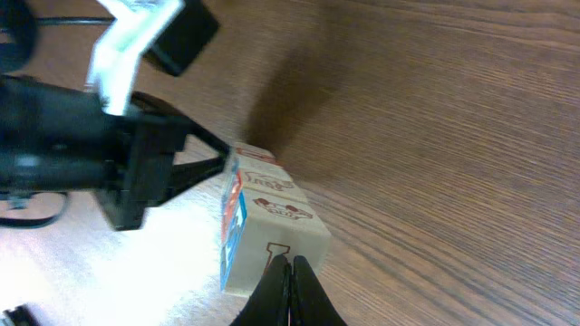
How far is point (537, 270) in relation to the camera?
16.0 centimetres

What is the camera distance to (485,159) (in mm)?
174

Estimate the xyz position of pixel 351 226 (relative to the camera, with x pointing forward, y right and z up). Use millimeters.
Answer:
(210, 45, -46)

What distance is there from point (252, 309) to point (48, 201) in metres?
0.480

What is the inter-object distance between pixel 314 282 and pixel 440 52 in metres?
0.178

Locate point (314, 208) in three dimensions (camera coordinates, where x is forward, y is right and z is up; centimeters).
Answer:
(22.3, 2.1, -3.5)

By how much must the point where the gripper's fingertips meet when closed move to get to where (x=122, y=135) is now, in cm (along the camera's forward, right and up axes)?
(6.2, -8.8, 4.9)

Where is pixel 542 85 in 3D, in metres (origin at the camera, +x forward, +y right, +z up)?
(0.163, 0.143, 0.043)

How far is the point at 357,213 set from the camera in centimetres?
20.8

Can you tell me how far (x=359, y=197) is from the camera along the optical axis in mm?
208

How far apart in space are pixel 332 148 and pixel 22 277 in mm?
518

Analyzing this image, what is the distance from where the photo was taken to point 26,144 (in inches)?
5.20

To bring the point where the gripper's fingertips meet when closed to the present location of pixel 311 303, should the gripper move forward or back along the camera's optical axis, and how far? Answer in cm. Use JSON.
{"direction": "back", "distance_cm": 3.2}

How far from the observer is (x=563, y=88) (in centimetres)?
15.9

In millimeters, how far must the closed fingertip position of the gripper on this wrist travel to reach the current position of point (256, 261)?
11

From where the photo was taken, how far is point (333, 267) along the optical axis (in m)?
0.215

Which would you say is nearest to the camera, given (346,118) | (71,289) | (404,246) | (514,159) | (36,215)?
(514,159)

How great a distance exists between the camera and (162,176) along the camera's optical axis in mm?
162

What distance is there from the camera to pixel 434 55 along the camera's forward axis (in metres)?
0.189

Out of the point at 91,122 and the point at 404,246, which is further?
the point at 404,246

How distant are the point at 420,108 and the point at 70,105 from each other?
20.2 cm

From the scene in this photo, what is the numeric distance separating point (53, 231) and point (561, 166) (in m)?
0.537

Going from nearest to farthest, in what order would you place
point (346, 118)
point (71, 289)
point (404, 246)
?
point (404, 246) → point (346, 118) → point (71, 289)

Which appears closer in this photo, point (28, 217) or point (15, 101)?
point (15, 101)

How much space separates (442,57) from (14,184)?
0.245m

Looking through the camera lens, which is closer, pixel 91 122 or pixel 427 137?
pixel 91 122

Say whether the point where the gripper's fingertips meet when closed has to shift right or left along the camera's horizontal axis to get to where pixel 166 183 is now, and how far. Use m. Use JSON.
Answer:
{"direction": "left", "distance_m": 0.068}
